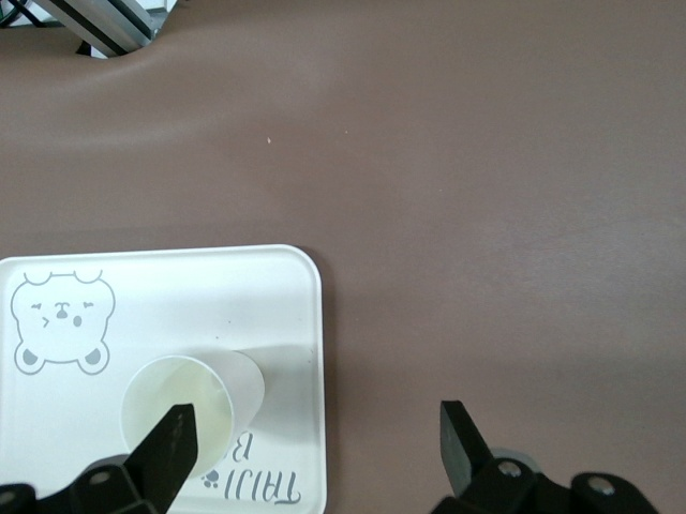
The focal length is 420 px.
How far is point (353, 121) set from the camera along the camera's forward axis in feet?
1.092

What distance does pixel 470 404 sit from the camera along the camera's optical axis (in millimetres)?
305

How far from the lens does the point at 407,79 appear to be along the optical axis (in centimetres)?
32.8

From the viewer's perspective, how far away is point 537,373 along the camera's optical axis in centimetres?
29.9

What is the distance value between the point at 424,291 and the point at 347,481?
0.157 meters

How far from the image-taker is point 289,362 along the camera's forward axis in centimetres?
32.4

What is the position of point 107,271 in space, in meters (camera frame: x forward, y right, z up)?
(0.357, -0.206, -0.011)

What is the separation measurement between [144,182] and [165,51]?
117 mm

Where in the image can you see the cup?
(188, 401)

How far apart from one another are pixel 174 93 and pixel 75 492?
1.115 ft

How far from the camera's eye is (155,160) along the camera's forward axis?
35.8 centimetres

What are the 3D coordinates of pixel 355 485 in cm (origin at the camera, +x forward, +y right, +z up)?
(31.4, 0.7, -17.3)

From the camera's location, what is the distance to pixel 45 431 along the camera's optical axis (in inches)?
14.08

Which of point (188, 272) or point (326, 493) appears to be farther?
point (188, 272)

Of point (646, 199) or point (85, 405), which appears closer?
point (646, 199)

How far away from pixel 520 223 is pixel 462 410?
0.208 metres

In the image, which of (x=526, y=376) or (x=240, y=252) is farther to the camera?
(x=240, y=252)

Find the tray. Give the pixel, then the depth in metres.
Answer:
(161,300), 0.347 metres

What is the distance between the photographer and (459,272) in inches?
12.29
